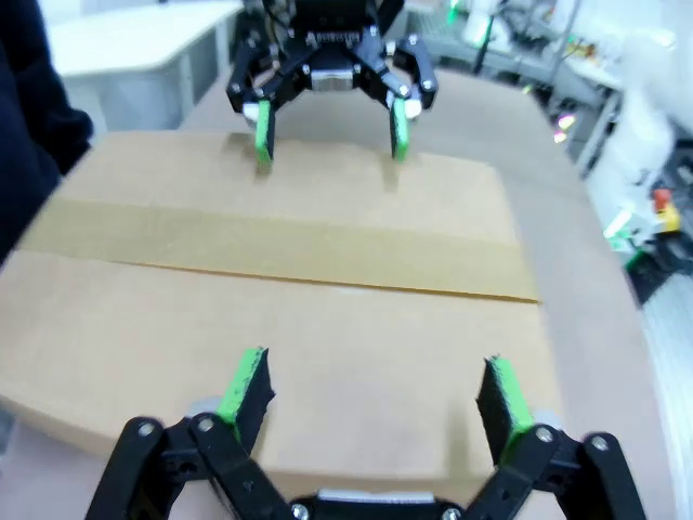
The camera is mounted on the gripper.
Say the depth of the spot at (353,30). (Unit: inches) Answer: 10.7in
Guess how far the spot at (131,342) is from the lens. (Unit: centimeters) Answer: 17.8cm
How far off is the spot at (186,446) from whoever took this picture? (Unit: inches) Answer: 3.6in
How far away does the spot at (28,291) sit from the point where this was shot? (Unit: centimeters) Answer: 18.5cm
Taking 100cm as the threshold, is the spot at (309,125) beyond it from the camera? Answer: no
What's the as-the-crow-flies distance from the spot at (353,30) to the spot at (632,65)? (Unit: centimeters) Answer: 50.5cm
